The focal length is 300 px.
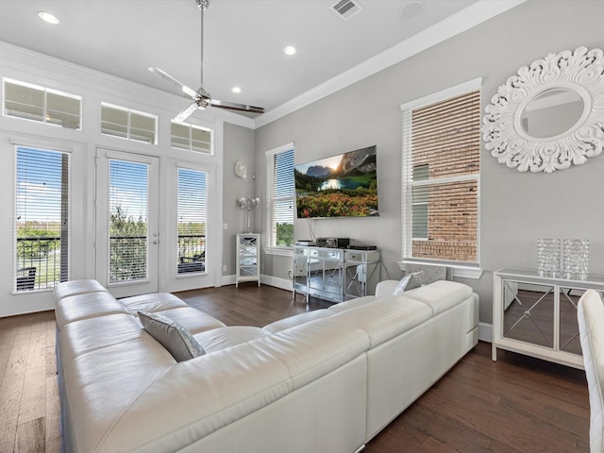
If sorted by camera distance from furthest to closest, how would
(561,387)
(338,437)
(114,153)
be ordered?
1. (114,153)
2. (561,387)
3. (338,437)

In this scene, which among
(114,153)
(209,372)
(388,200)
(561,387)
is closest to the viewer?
(209,372)

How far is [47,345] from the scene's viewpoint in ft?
9.20

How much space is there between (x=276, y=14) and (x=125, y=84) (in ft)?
8.97

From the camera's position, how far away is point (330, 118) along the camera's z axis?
4.39 meters

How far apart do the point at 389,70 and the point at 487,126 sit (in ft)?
4.76

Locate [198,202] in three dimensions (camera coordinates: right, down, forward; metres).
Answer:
(-1.82, -0.42, 5.21)

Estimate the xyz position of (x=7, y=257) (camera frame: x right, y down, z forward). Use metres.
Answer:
(-3.59, 0.37, 3.60)

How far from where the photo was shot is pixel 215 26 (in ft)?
10.3

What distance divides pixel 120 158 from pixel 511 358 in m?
5.28

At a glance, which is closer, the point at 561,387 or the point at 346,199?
the point at 561,387

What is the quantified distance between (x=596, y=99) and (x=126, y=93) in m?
5.42

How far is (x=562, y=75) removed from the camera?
94.3 inches

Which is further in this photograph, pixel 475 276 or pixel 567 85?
pixel 475 276

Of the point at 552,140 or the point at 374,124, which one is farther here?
the point at 374,124

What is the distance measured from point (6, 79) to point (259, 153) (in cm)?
357

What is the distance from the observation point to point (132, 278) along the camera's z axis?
454 centimetres

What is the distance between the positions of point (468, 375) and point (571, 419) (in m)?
0.59

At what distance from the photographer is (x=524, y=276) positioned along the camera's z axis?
2.28m

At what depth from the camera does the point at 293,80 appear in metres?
4.31

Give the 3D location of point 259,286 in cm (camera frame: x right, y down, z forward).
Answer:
(-79, 110, 542)

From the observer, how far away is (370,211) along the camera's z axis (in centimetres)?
362

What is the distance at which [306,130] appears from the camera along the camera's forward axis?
15.8 ft
